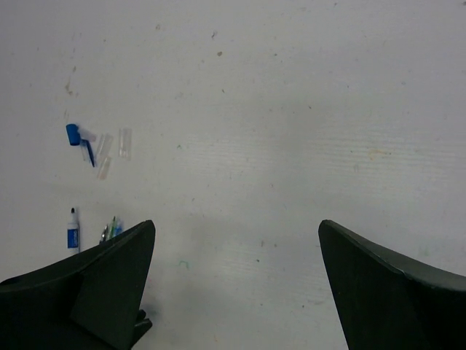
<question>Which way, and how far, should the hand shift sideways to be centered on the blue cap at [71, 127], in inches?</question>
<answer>9.9 in to the left.</answer>
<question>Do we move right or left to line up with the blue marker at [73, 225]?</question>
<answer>Left.</answer>
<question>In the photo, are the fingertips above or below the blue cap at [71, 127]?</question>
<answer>Below.</answer>
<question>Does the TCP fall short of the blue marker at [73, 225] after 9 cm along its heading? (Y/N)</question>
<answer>Y.</answer>
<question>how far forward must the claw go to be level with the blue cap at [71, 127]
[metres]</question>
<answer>0.251 m.</answer>
